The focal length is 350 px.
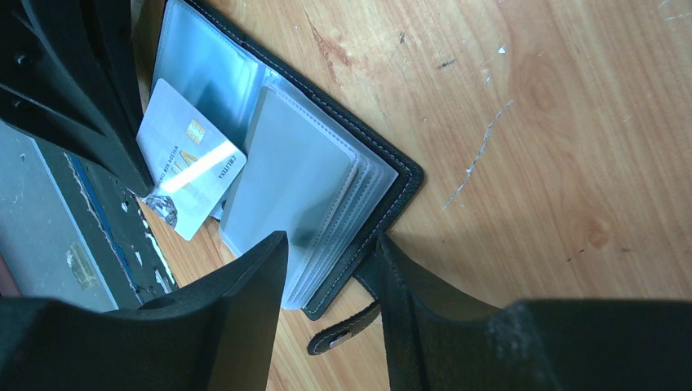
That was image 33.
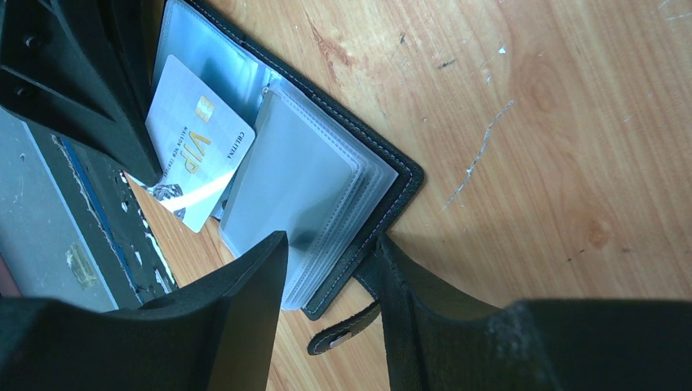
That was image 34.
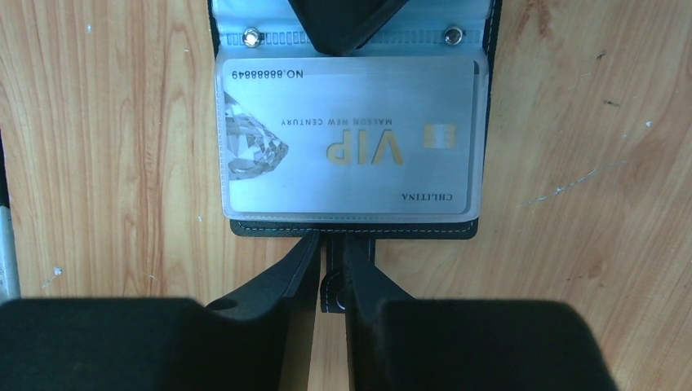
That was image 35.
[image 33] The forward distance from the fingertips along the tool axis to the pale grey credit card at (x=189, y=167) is 45 millimeters.
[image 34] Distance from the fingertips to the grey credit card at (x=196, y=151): 83 millimeters.
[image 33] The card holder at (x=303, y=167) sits 32 millimeters from the gripper's fingertips.
